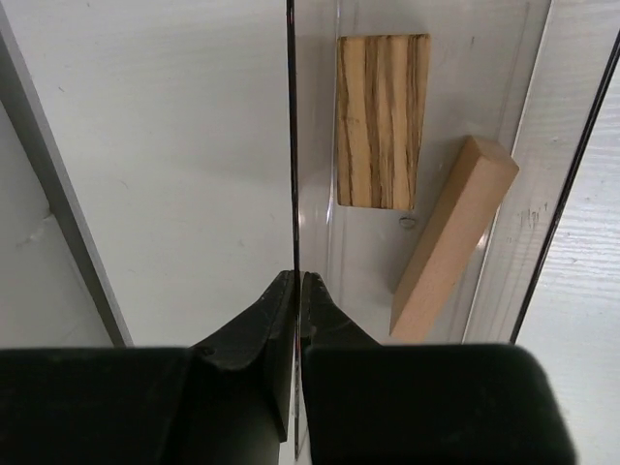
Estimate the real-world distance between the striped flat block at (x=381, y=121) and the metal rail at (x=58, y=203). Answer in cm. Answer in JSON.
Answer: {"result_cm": 28.8}
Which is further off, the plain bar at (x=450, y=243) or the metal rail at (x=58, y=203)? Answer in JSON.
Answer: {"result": "metal rail"}
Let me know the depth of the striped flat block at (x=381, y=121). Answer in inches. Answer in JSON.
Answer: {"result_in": 5.1}
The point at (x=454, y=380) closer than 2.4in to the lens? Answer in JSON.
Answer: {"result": true}
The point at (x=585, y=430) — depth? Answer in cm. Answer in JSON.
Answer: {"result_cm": 20.9}
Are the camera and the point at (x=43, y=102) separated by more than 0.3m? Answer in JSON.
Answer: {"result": false}
